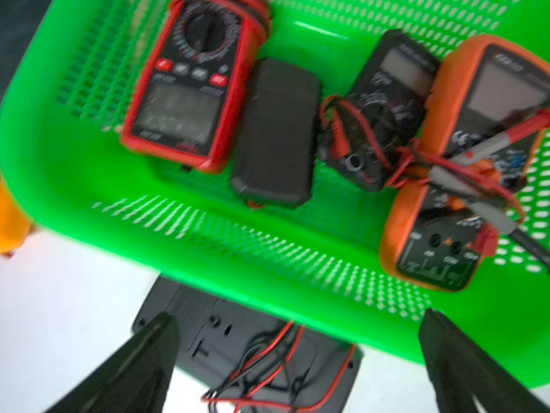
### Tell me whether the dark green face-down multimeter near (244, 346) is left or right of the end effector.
Left!

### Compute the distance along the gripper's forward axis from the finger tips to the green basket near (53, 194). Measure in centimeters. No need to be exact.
Around 7 cm to go.

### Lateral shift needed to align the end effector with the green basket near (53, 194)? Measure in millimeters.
Estimate: 148 mm to the left.

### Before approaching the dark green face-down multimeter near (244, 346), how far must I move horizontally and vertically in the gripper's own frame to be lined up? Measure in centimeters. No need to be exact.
Move the gripper 4 cm to the left and 11 cm down.

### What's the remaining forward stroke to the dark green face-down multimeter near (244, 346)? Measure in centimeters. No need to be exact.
About 6 cm.

